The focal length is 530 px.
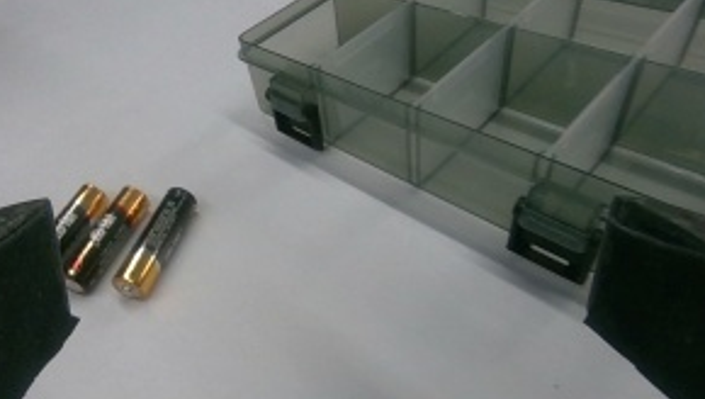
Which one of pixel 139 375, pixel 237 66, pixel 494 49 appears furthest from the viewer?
pixel 237 66

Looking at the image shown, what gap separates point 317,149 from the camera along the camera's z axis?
23.4cm

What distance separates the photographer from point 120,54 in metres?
0.33

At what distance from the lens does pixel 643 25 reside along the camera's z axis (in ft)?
0.83

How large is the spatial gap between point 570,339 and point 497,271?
3.2cm

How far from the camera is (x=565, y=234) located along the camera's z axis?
168mm

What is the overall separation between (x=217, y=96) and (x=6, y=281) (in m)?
0.23

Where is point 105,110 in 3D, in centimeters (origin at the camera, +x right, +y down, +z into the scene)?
(-13.7, -5.0, 28.2)

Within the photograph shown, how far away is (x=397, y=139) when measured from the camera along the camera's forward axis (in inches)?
8.12

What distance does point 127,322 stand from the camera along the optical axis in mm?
186

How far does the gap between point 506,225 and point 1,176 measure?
24.2 cm

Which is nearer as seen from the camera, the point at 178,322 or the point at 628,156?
the point at 178,322

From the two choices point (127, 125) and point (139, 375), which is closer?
point (139, 375)

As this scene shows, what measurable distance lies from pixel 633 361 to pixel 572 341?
0.09m

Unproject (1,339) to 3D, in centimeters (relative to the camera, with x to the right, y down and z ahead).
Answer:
(-4.7, 1.9, 6.5)

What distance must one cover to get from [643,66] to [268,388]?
0.17m

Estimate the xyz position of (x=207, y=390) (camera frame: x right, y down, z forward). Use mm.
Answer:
(-47, 62, 165)

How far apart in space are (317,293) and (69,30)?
299 millimetres

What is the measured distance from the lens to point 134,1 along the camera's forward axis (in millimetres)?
381

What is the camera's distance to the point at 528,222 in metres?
0.17

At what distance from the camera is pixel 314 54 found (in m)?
0.28

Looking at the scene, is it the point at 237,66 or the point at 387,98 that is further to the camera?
the point at 237,66

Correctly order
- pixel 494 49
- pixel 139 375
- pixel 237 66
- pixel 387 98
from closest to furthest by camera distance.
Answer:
pixel 139 375 < pixel 387 98 < pixel 494 49 < pixel 237 66
